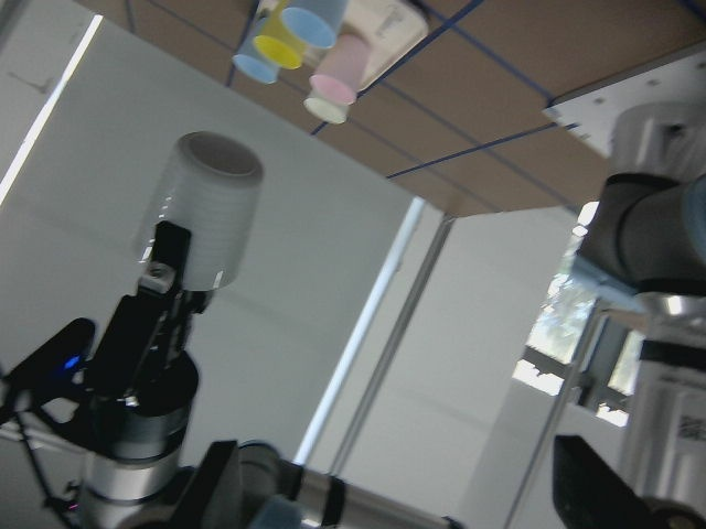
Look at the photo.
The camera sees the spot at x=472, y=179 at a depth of 113.9 centimeters.
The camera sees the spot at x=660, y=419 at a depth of 49.3 centimeters.
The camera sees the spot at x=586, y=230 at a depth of 64.9 centimeters.
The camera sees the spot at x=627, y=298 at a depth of 59.9 centimeters.
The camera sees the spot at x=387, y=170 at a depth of 132.7 centimeters.
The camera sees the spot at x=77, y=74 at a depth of 219.8 centimeters.
